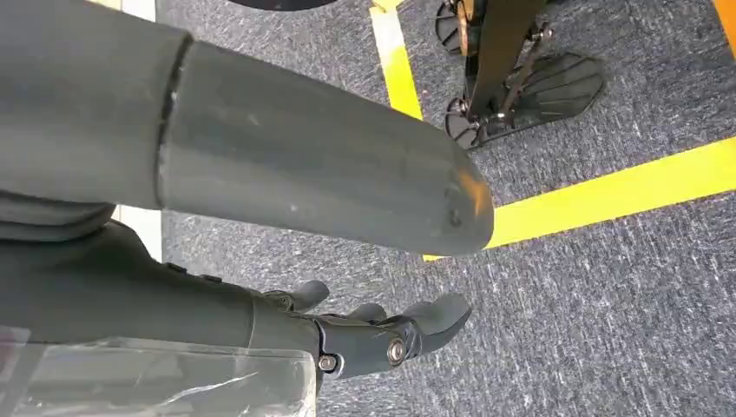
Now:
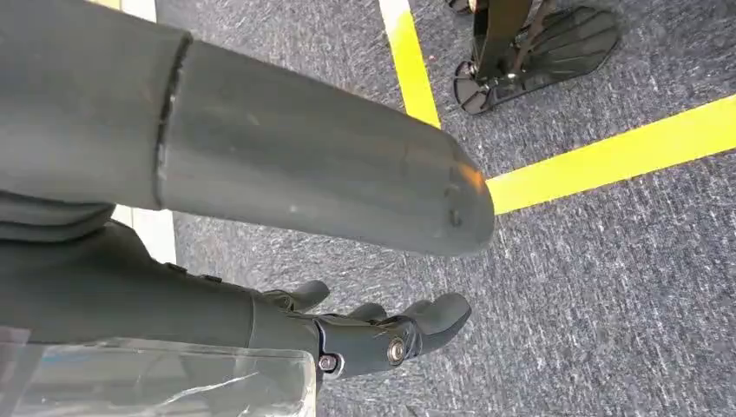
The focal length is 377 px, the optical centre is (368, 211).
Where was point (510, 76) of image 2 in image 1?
[500, 116]
